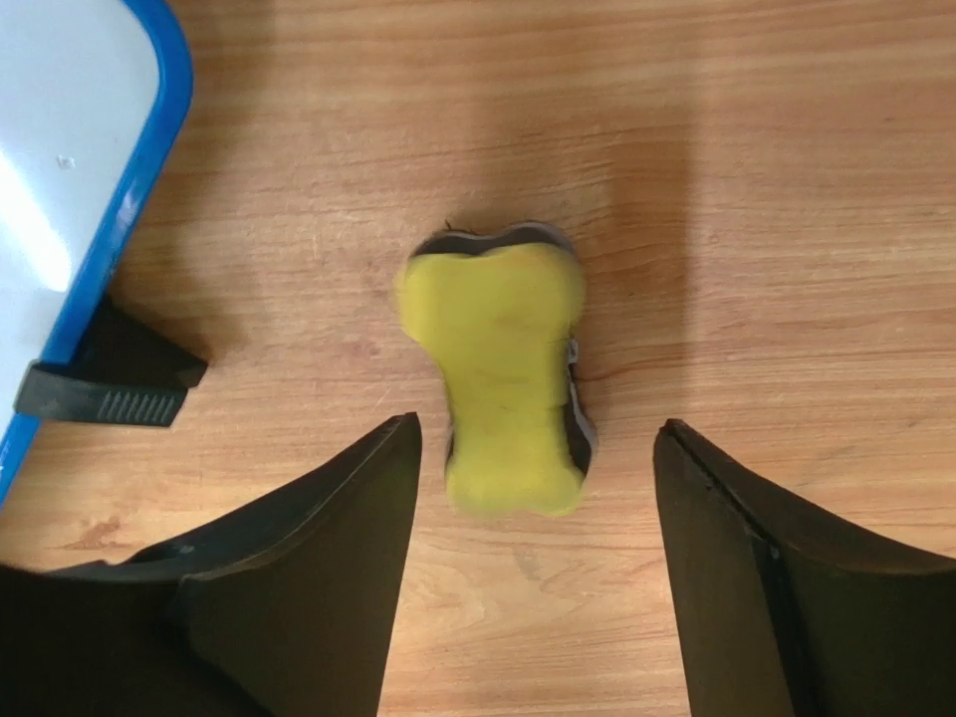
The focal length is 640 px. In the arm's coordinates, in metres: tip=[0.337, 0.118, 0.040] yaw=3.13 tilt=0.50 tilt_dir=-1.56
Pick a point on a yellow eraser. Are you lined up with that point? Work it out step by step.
Yellow eraser: at (509, 373)
Where the gripper would land: (532, 430)
Error right in the image ≈ -0.005 m
Error up in the image ≈ 0.015 m
Image right, in the arm's axes = (cos(yaw), sin(yaw)) = (cos(3.13), sin(3.13)) = (-1.000, 0.012)
Image up, in the arm's axes = (-sin(yaw), cos(yaw)) = (-0.012, -1.000)
Move = error right × image right + error up × image up = -0.005 × (-1.000, 0.012) + 0.015 × (-0.012, -1.000) = (0.005, -0.015) m
New position = tip + move = (0.337, 0.118) + (0.005, -0.015) = (0.342, 0.103) m
Distance to move = √(0.005² + (-0.015)²) = 0.016 m
Lined up (within 0.02 m)? 0.016 < 0.02, so yes
